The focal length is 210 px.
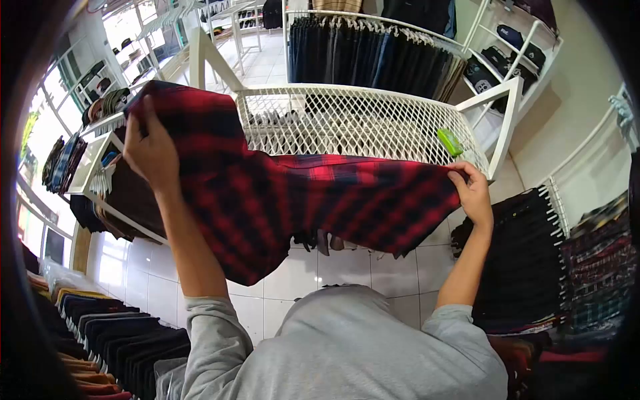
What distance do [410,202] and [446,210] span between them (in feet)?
0.331

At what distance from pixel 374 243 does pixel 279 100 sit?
60.3cm

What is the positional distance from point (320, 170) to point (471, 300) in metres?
0.395

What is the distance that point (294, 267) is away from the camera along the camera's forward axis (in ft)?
4.685

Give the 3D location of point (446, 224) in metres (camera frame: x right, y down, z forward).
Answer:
(1.054, 0.232, 1.661)

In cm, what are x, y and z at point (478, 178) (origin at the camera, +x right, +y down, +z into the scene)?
(27.3, -3.8, 30.9)

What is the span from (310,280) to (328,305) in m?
1.156

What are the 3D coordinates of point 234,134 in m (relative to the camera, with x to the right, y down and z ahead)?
(-0.134, -0.090, 0.252)

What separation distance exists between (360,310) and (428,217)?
296 mm

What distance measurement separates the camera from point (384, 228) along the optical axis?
23.70 inches

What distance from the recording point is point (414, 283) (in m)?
1.457

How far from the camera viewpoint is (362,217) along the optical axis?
0.622 meters

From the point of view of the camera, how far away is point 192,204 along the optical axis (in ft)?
1.029

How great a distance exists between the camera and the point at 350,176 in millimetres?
332

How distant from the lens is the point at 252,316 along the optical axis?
123.1cm

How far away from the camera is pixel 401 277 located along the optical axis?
148.2 centimetres

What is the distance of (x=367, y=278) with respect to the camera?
1.449 m
